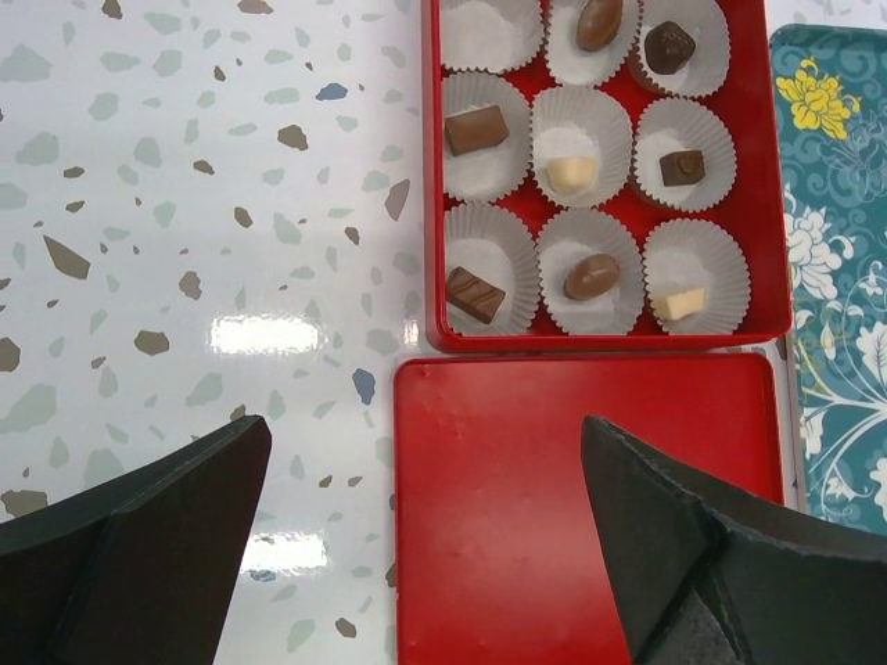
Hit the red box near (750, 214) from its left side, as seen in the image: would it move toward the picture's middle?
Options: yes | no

no

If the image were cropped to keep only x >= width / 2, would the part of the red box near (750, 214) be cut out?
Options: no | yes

no

